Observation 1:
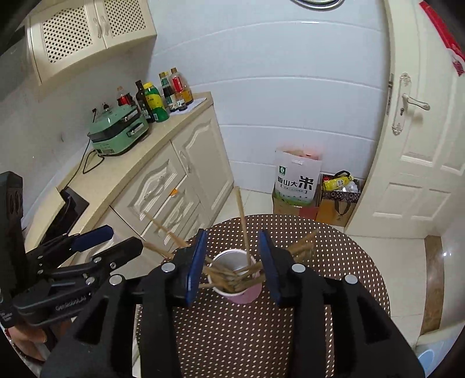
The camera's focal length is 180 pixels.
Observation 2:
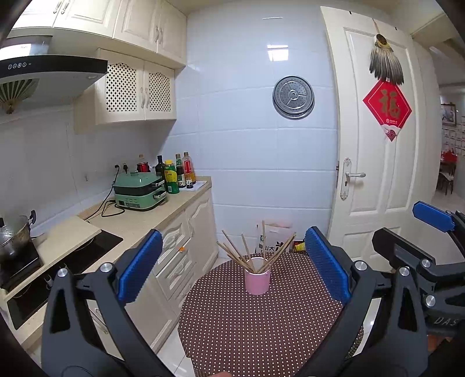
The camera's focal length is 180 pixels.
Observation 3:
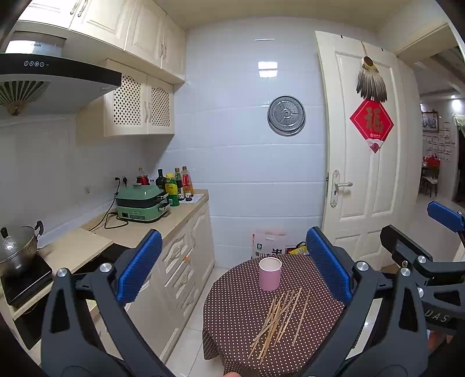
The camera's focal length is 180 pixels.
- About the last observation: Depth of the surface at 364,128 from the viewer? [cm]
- The surface at 364,128 sits about 91.5 cm away.
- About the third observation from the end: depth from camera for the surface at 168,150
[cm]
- Around 75.5 cm.
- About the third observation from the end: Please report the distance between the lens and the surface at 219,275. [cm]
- I'd say 25.9 cm.
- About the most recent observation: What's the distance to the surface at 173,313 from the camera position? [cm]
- 78.7 cm.
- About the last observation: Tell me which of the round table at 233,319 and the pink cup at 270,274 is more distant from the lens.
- The pink cup lies farther out.
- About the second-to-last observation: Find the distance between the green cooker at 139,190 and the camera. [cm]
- I'd estimate 89.0 cm.
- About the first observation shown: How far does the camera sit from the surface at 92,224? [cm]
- Roughly 45.8 cm from the viewpoint.
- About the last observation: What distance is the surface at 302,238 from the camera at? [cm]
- Roughly 137.7 cm.
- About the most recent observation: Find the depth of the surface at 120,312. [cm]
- 4.3 cm.
